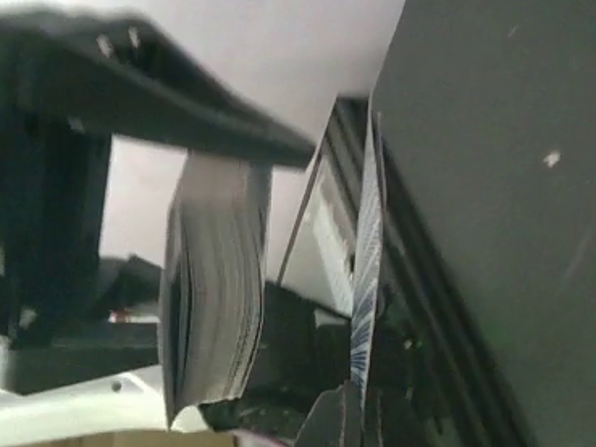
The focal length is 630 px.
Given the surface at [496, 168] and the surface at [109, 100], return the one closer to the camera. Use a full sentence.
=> Between the surface at [496, 168] and the surface at [109, 100], the one that comes first in depth is the surface at [109, 100].
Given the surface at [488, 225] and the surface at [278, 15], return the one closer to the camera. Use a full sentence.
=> Between the surface at [488, 225] and the surface at [278, 15], the one that comes first in depth is the surface at [488, 225].
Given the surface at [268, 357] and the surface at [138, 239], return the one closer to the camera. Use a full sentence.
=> Between the surface at [268, 357] and the surface at [138, 239], the one that comes first in depth is the surface at [268, 357].
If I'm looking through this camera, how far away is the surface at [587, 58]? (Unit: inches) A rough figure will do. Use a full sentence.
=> In this image, the depth of the surface at [587, 58] is roughly 12 inches.
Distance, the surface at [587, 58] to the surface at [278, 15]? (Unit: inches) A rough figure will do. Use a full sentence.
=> Taking depth into account, the surface at [587, 58] and the surface at [278, 15] are 14 inches apart.
